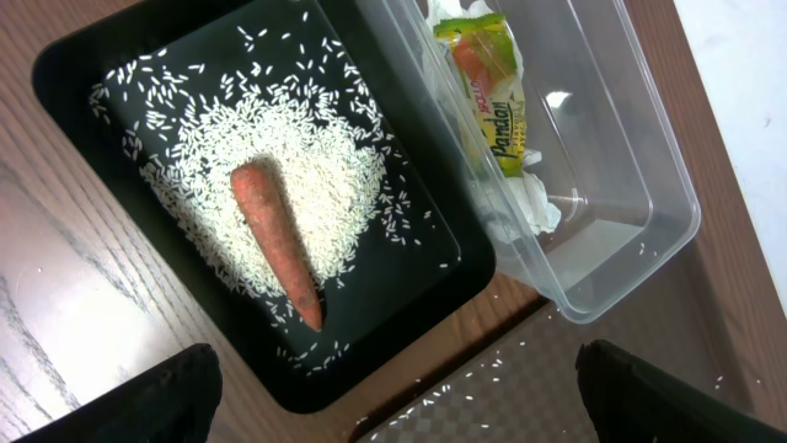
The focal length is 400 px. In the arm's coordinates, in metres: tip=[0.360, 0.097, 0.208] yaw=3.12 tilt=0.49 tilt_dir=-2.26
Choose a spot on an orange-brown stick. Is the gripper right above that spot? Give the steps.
Orange-brown stick: pixel (277, 240)
Spot straight below the gripper: (304, 245)
Error right in the picture ≈ -0.020 m
Error up in the picture ≈ 0.007 m
Picture right, in the arm's axes = (cos(yaw), sin(yaw)) = (cos(3.12), sin(3.12)) = (-1.000, 0.022)
Picture up, in the arm's axes = (-sin(yaw), cos(yaw)) = (-0.022, -1.000)
Move = error right × picture right + error up × picture up = -0.020 × (-1.000, 0.022) + 0.007 × (-0.022, -1.000) = (0.020, -0.007) m
Goal = tip + move = (0.360, 0.097) + (0.020, -0.007) = (0.380, 0.090) m
Length of the move = √(0.020² + (-0.007)²) = 0.021 m
Lined up (within 0.02 m)? 0.021 ≥ 0.02, so no
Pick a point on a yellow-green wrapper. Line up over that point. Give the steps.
Yellow-green wrapper: pixel (493, 105)
Spot straight below the gripper: (304, 245)
Error right in the picture ≈ 0.130 m
Error up in the picture ≈ 0.103 m
Picture right, in the arm's axes = (cos(yaw), sin(yaw)) = (cos(3.12), sin(3.12)) = (-1.000, 0.022)
Picture up, in the arm's axes = (-sin(yaw), cos(yaw)) = (-0.022, -1.000)
Move = error right × picture right + error up × picture up = 0.130 × (-1.000, 0.022) + 0.103 × (-0.022, -1.000) = (-0.132, -0.100) m
Goal = tip + move = (0.360, 0.097) + (-0.132, -0.100) = (0.228, -0.003) m
Length of the move = √((-0.132)² + (-0.100)²) = 0.166 m
Lined up before the move (within 0.02 m)? 0.166 ≥ 0.02, so no
